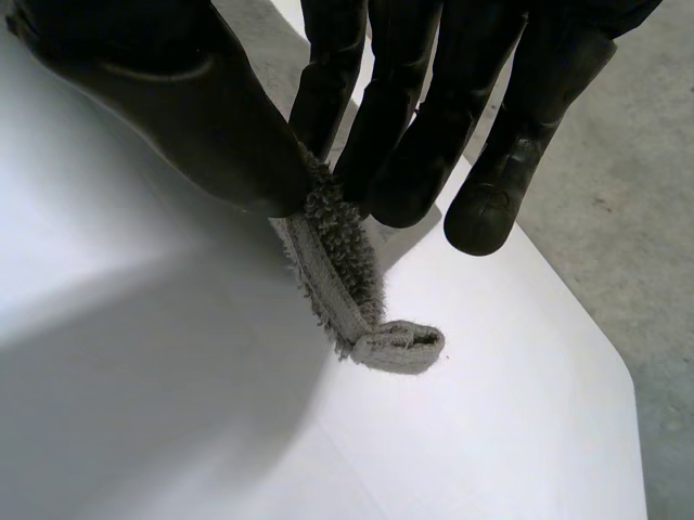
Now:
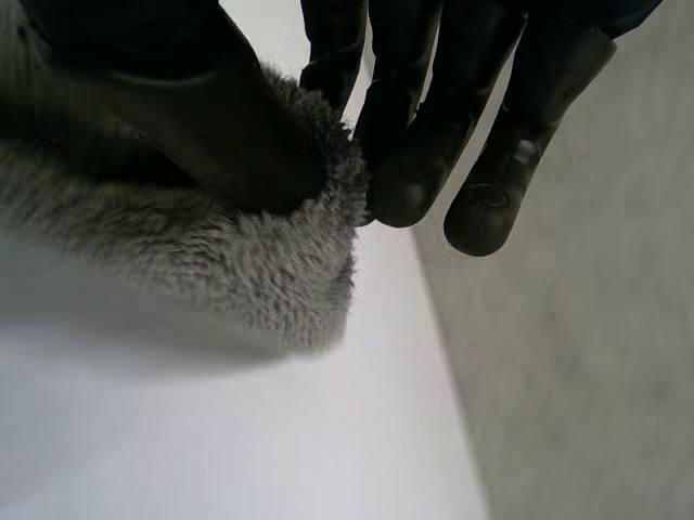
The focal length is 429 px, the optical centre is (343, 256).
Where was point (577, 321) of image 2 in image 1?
[622, 129]
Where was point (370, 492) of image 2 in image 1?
[462, 314]
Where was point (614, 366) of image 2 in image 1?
[676, 155]
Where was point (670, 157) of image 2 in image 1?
out of view
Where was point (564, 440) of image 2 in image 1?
[654, 246]
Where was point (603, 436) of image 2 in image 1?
[691, 225]
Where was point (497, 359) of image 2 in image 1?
[559, 200]
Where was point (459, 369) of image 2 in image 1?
[528, 226]
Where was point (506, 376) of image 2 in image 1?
[574, 212]
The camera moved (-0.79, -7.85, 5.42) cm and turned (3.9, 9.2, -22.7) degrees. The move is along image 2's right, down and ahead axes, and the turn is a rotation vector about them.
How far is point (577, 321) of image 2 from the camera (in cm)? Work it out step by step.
Same point in image 1: (622, 129)
Lens distortion: small
With the camera's turn undone = (622, 129) rotated by (-3.9, -9.2, 22.7) degrees = (550, 262)
Parallax in y = 262 - 321 = -59 px
Pixels from centre = 262 - 256 = 6 px
Depth = (focal length * move down - pixels from centre * move ahead) / parallax = (429 * (-7.85) - 6 * 5.42) / (-59) = (-3367.65 - 32.52) / (-59) = -3400.17 / (-59) = 57.6 cm
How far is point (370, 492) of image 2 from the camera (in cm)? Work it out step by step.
Same point in image 1: (462, 314)
Lens distortion: small
With the camera's turn undone = (462, 314) rotated by (-3.9, -9.2, 22.7) degrees = (357, 369)
Parallax in y = 369 - 492 = -123 px
Pixels from centre = 369 - 256 = 113 px
Depth = (focal length * move down - pixels from centre * move ahead) / parallax = (429 * (-7.85) - 113 * 5.42) / (-123) = (-3367.65 - 612.46) / (-123) = -3980.11 / (-123) = 32.4 cm
